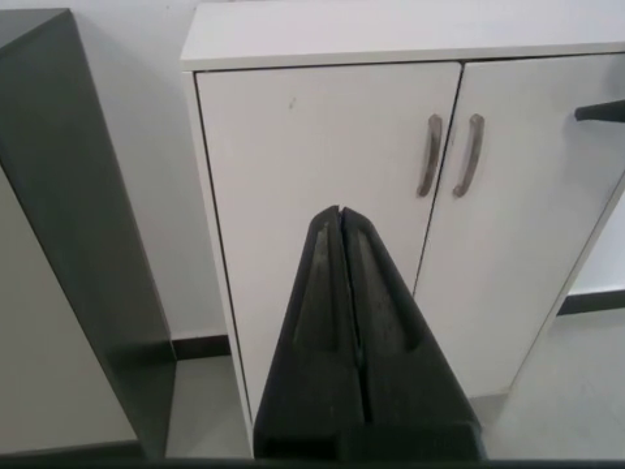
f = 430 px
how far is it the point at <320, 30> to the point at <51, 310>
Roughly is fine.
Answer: roughly 42 cm
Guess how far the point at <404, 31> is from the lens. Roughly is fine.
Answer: roughly 40 cm
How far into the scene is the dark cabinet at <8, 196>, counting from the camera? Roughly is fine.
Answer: roughly 39 cm
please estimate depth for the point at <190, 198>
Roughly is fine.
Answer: roughly 71 cm
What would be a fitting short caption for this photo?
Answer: Gripper facing a white cupboard
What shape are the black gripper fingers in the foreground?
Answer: They are long and taper to a narrow tip.
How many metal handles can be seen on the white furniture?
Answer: Two
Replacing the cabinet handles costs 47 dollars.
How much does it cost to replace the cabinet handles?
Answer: Replacing the cabinet handles costs 47 dollars.
